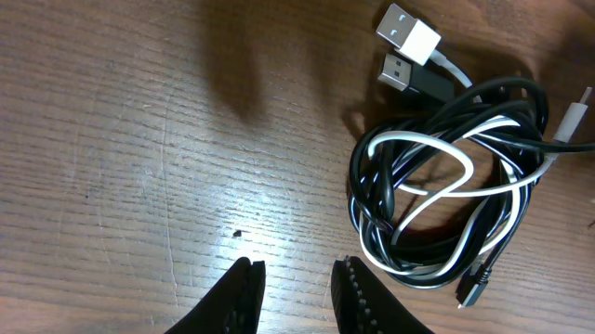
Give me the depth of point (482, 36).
12.9 centimeters

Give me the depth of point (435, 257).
15.8 centimeters

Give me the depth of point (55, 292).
14.7 centimeters

